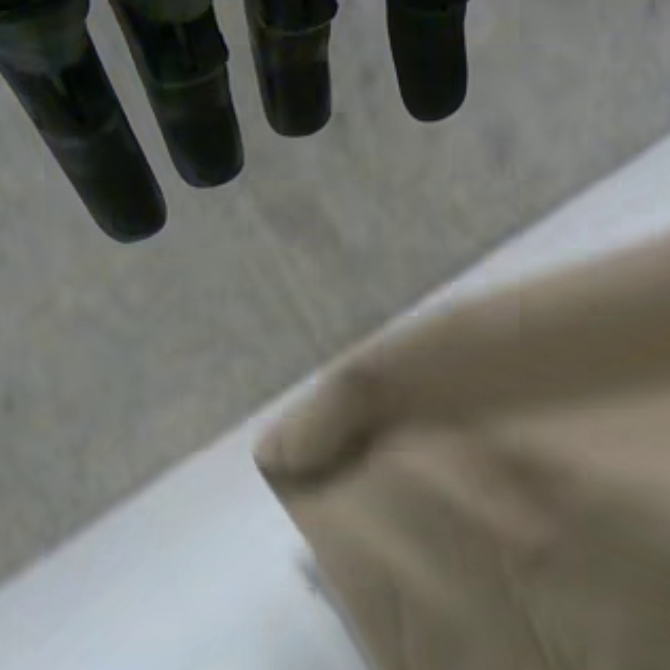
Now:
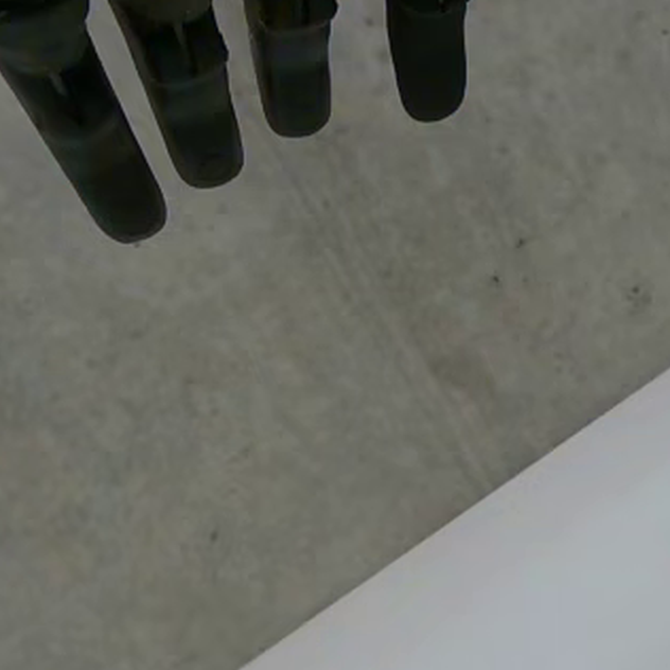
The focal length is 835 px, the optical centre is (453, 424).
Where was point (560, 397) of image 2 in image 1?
[413, 254]
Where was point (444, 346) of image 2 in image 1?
[279, 190]
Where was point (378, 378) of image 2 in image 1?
[202, 224]
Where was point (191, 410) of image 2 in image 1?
out of view
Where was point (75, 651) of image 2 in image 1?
out of view
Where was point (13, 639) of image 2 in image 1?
out of view
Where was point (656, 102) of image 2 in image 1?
out of view
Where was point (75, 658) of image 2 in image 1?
out of view
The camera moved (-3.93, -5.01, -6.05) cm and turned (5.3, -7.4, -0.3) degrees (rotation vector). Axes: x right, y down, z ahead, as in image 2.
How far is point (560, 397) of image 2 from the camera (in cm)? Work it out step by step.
Same point in image 1: (413, 254)
Lens distortion: small
Corrected for the turn = (413, 254) rotated by (-5.3, 7.4, 0.3) degrees = (522, 333)
Disparity in y = 333 - 397 = -64 px
Pixels from centre = 333 - 424 = -91 px
Depth = (focal length × move down - pixels from centre × move ahead) / disparity = (835 × (-5.01) - (-91) × (-6.05)) / (-64) = (-4183.35 - 550.55) / (-64) = -4733.9 / (-64) = 74.0 cm
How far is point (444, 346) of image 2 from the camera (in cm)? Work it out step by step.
Same point in image 1: (279, 190)
Lens distortion: small
Corrected for the turn = (279, 190) rotated by (-5.3, 7.4, 0.3) degrees = (393, 274)
Disparity in y = 274 - 346 = -72 px
Pixels from centre = 274 - 424 = -150 px
Depth = (focal length × move down - pixels from centre × move ahead) / disparity = (835 × (-5.01) - (-150) × (-6.05)) / (-72) = (-4183.35 - 907.5) / (-72) = -5090.85 / (-72) = 70.7 cm
